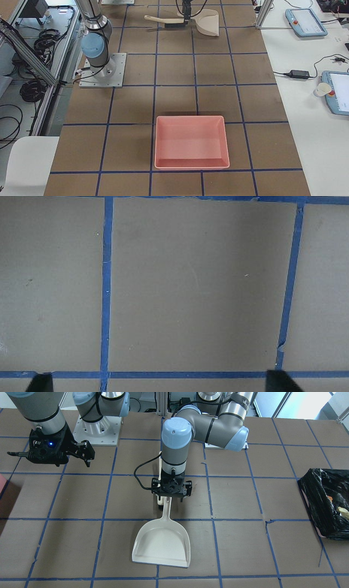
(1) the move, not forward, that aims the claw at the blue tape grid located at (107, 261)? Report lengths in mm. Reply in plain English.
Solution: 42 millimetres to the left and 19 millimetres up in the gripper's frame.
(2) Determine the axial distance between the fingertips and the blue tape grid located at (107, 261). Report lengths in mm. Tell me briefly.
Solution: Approx. 276 millimetres.
